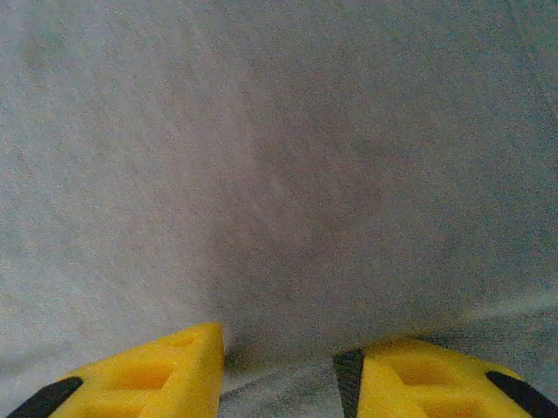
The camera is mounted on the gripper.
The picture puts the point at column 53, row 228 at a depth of five inches.
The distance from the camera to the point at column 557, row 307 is three inches.
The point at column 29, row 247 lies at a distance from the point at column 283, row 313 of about four inches.
